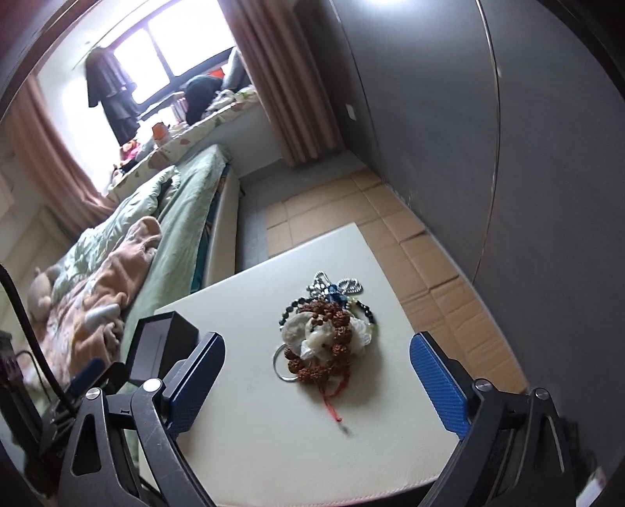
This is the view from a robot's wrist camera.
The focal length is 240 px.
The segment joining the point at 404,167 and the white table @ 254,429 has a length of 96.7 cm.
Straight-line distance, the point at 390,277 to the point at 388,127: 59.2 cm.
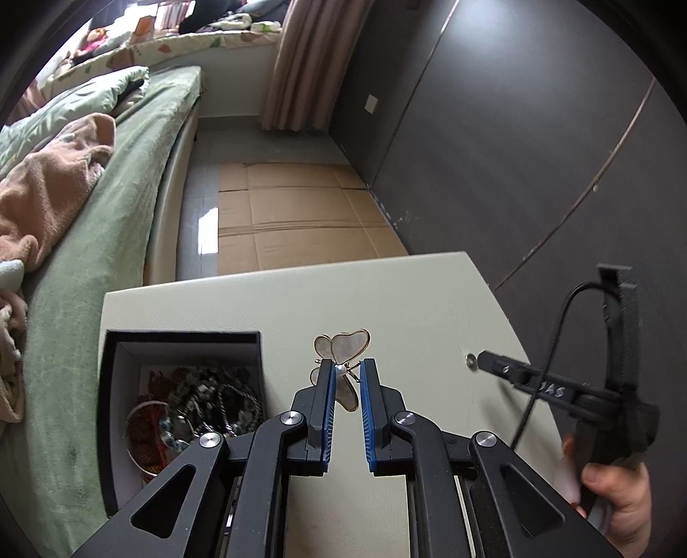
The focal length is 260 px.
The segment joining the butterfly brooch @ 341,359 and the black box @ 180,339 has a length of 9.6 cm.
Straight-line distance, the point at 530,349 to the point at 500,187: 43.8 cm.
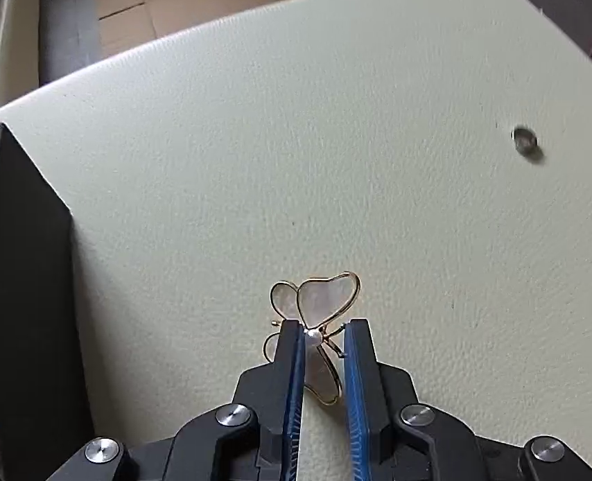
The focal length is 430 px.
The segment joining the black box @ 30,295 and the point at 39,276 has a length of 1.1 cm.
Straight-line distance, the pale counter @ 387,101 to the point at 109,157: 12.6 cm.
